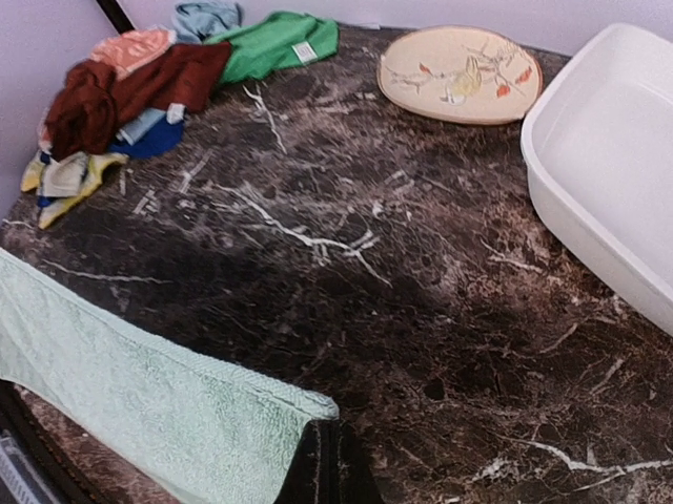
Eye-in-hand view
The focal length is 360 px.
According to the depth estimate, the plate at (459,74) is 378 millimetres from the camera.
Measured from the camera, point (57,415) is 310 millimetres away.
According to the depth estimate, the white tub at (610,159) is 291 millimetres from the camera.
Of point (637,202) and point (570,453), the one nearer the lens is point (570,453).
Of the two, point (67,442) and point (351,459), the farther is point (67,442).
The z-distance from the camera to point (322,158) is 377 millimetres.
